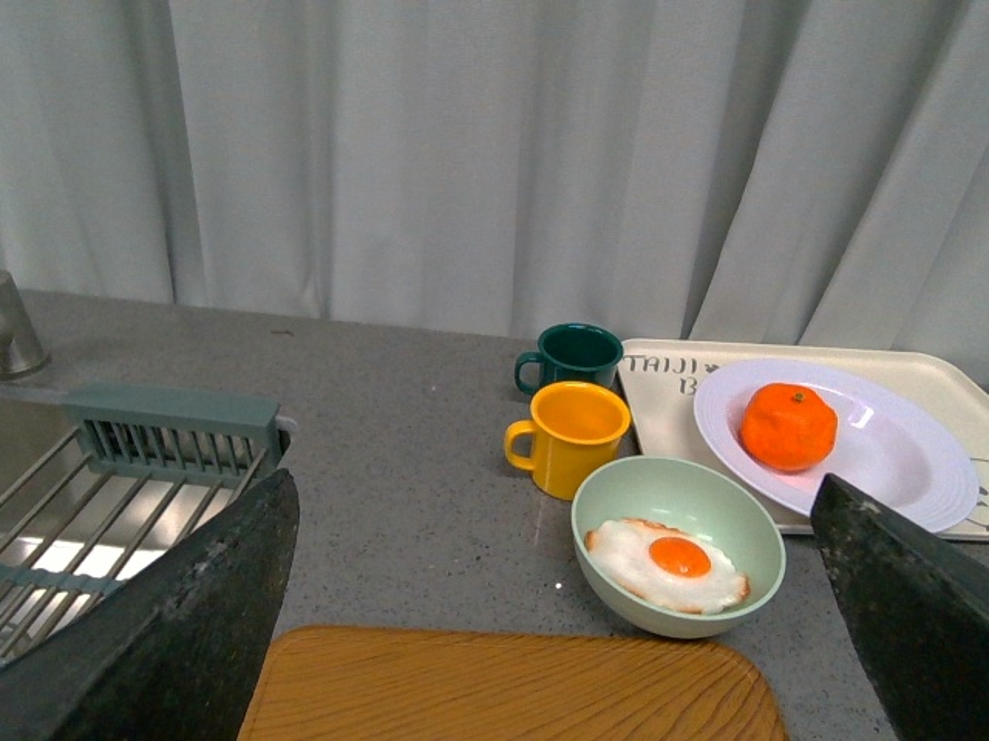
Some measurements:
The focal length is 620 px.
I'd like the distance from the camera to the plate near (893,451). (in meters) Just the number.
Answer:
0.554
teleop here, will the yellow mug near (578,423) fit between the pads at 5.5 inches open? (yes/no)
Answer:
yes
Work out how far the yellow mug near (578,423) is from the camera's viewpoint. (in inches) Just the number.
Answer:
19.9
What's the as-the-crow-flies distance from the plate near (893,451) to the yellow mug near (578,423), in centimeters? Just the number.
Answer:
29.9
